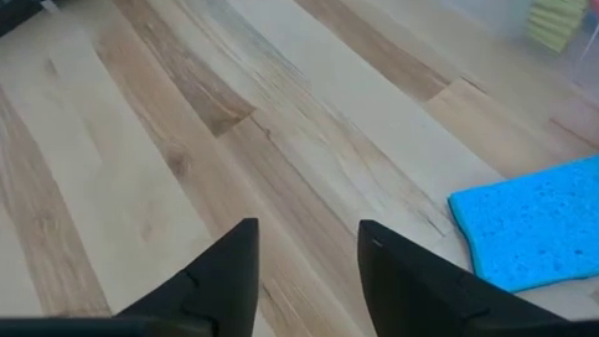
**Can you tell how far the lone sponge at (x=564, y=217) is from the camera in meters? Number only.**
0.237

**please estimate depth for the spot at pixel (x=120, y=226)
I need it in meters. Number only.**
0.297

**How long would a straight line from the spot at pixel (x=526, y=221) to the lone sponge at (x=564, y=217) be in meters? Number only.**
0.020

